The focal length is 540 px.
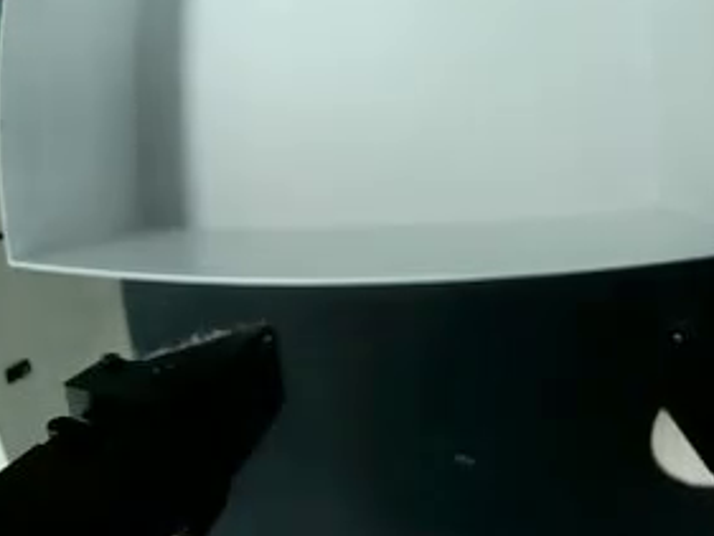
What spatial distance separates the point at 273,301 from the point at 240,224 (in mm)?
57

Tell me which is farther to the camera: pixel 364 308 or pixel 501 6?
pixel 364 308

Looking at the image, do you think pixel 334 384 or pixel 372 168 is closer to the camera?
pixel 372 168

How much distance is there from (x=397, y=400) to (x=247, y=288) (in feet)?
0.43

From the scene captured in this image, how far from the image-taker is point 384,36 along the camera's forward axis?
1.065 feet

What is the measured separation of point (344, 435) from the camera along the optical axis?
1.296 feet

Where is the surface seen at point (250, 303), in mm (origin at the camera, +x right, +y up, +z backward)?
(-77, -27, -383)

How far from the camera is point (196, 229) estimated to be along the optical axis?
1.251ft

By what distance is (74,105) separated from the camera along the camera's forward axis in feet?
1.02

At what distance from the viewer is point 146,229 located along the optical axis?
0.39m

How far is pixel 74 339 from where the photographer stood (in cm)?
63.5

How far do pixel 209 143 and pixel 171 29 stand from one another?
0.09 metres

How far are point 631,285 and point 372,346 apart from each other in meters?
0.18

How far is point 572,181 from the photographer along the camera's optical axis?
0.32 metres

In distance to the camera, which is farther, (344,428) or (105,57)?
(344,428)

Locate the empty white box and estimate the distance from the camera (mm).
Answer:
[97,34], 319 mm

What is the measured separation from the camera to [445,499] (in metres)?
0.39

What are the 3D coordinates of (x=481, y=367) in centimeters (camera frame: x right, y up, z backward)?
(8.3, -7.0, -36.1)
